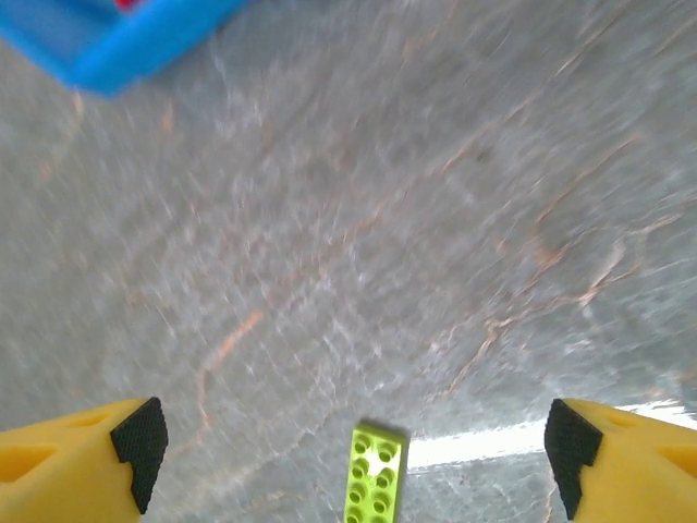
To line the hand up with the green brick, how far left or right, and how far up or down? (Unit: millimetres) 15 mm right, then 141 mm down.
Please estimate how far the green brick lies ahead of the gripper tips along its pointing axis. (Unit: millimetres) ~109 mm.
